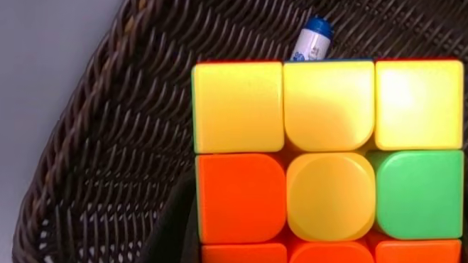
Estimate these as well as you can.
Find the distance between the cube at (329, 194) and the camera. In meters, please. 0.105
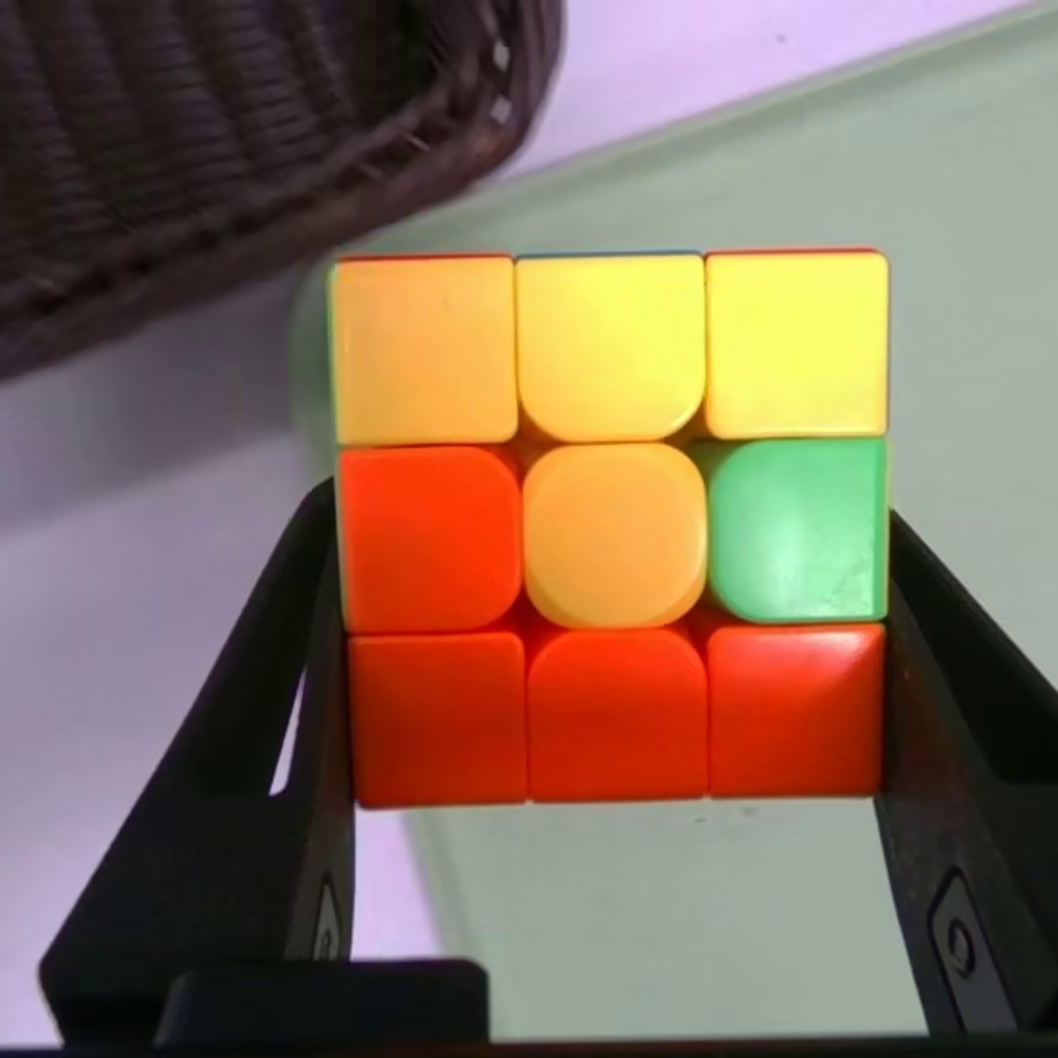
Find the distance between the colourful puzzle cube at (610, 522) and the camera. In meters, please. 0.107
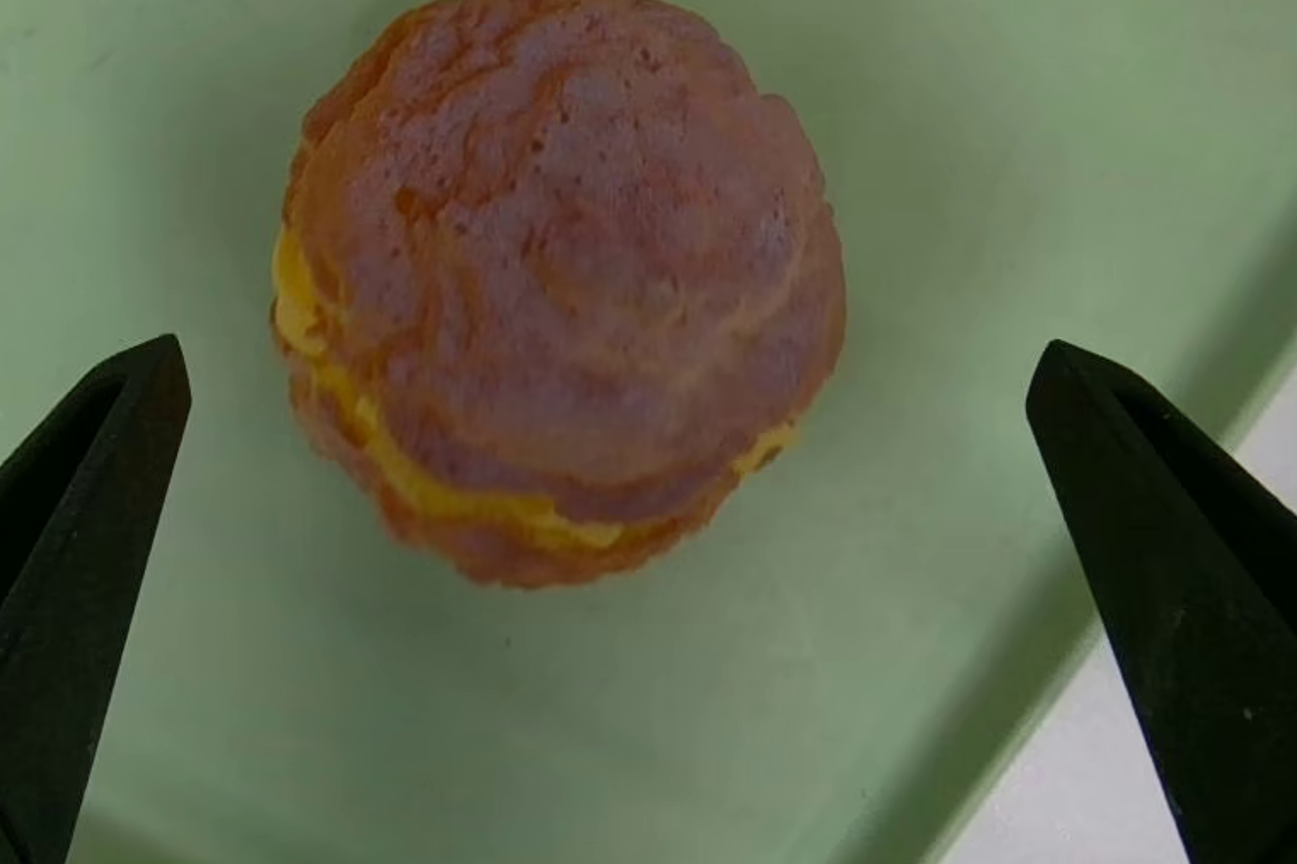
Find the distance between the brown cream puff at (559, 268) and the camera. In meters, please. 0.111
